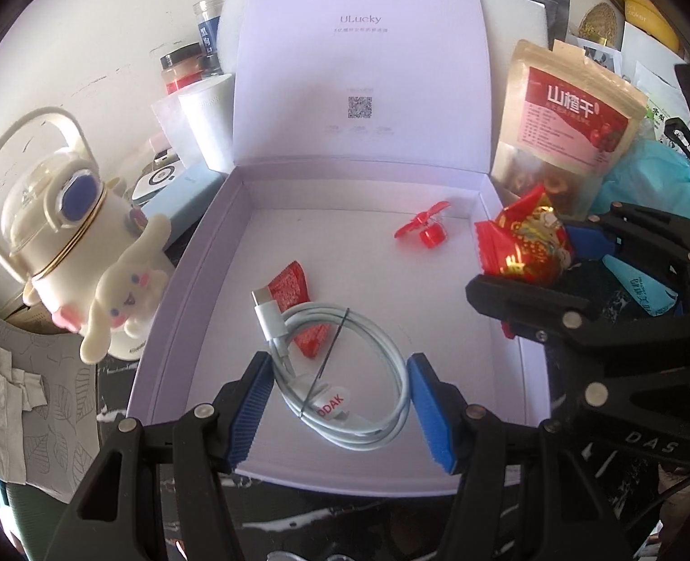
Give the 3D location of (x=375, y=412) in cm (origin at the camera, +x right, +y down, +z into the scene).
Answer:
(1.9, 7.9, 15.2)

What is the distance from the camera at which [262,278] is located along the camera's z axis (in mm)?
208

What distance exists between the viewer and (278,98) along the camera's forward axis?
185 millimetres

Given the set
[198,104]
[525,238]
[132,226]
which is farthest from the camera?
[198,104]

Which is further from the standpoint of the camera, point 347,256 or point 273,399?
point 347,256

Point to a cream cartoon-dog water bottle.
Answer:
(64,225)

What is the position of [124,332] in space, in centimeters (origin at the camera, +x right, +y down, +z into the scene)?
(-13.9, 3.3, 13.2)

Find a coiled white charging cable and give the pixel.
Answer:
(350, 375)

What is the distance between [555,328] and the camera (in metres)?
0.067

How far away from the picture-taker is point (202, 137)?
226 mm

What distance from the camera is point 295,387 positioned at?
0.355 ft

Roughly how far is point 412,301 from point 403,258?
0.038 meters

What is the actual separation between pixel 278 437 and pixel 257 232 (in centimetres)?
16.8

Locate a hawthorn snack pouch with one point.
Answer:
(563, 125)

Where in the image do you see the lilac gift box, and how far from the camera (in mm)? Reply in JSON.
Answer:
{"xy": [177, 307], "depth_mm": 151}

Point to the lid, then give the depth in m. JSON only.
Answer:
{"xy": [364, 73], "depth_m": 0.171}

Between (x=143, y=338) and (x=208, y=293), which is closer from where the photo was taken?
(x=143, y=338)

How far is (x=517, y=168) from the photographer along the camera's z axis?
175 millimetres

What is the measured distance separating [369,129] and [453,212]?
0.339 feet

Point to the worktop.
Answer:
[373, 525]

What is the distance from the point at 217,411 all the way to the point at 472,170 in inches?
8.95

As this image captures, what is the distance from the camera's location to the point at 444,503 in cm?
11.8

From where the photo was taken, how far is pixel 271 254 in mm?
221
